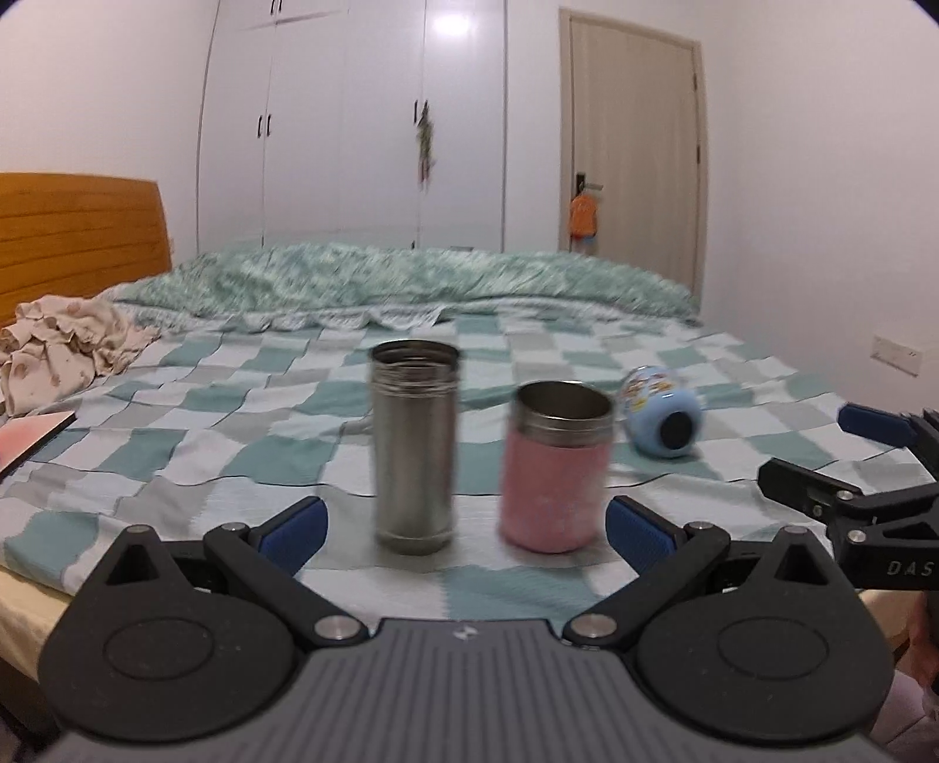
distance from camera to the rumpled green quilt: 113 cm
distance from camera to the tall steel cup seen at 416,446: 28 cm
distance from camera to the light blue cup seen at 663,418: 43 cm
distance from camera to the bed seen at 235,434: 46 cm
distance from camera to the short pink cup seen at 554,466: 29 cm
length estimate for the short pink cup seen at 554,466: 13 cm
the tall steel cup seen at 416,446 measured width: 6 cm
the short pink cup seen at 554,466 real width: 7 cm
